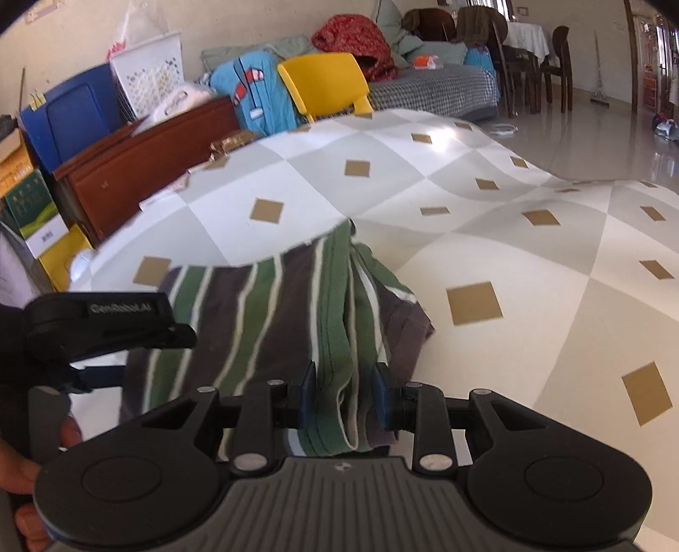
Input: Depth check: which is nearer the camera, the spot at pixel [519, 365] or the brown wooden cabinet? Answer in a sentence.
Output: The nearer one is the spot at pixel [519, 365].
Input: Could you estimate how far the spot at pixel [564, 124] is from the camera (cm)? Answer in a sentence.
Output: It's 161.2 centimeters away.
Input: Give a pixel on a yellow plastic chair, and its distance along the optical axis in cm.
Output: [327, 84], 69.8 centimeters
